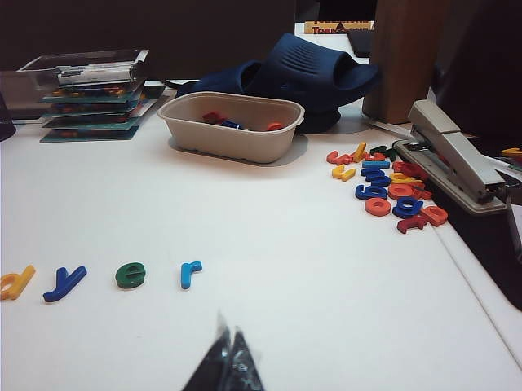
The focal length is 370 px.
[request] What distance separates the grey stapler at (441, 150) from the camera?
[reply] approximately 40.0 cm
[request] Roughly how long would you say the grey stapler at (441, 150) is?
[reply] approximately 14.1 cm
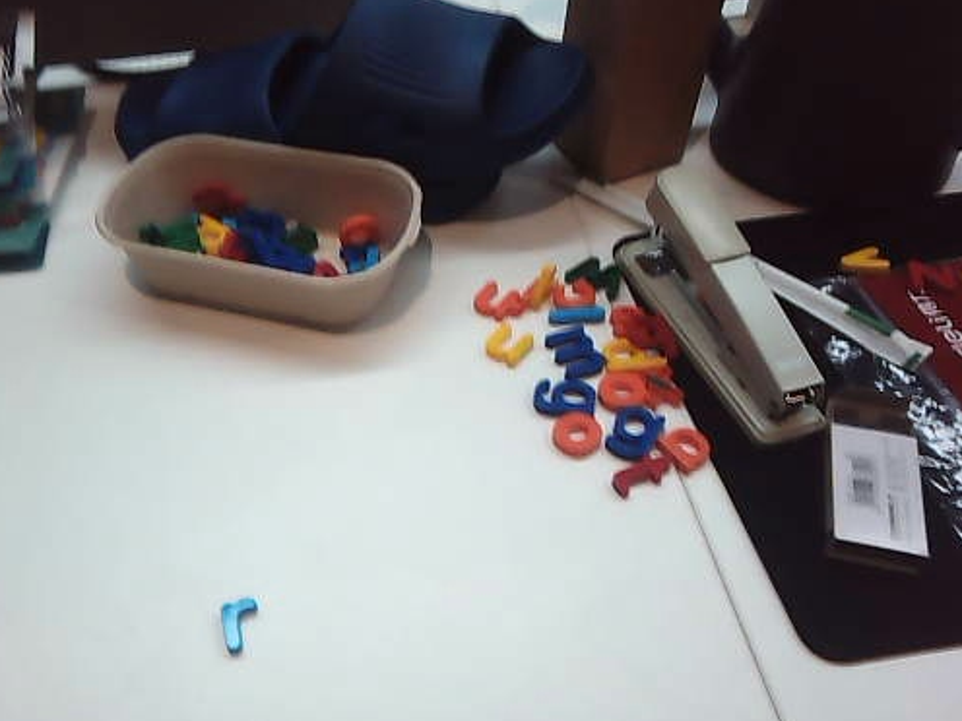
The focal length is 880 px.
[request] What distance separates the stapler at (689, 270) from the camera?
[reply] approximately 47.3 cm
[request] Roughly how long would you say the stapler at (689, 270) is?
[reply] approximately 15.4 cm
